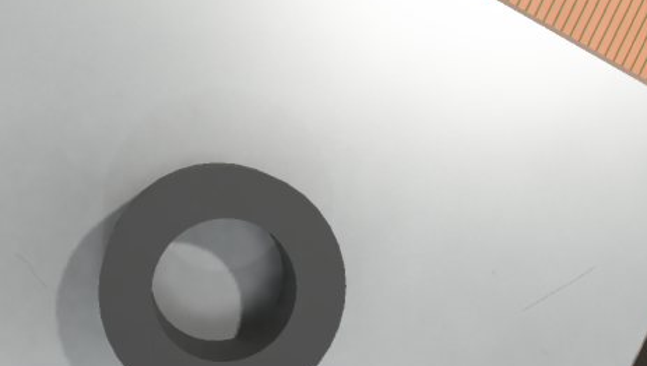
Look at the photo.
4 inches — is the spot at pixel (622, 133) closer than that to the camera? Answer in JSON.
Answer:
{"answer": false}
Distance, the spot at pixel (256, 312) to the spot at pixel (281, 92), in inches? Answer in JSON.
Answer:
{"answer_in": 2.1}
Say whether the spot at pixel (24, 331) is located less than 15 inches from the camera that shot this. Answer in JSON.
Answer:
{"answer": true}
Measure how far the spot at pixel (104, 361) and the spot at pixel (24, 331) are from each other. I need it in inches. Answer in JSON.
Answer:
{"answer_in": 0.8}
What's the as-the-crow-flies distance from the spot at pixel (189, 271) to the spot at pixel (127, 298), in inches? Answer in JSON.
Answer:
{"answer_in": 0.9}
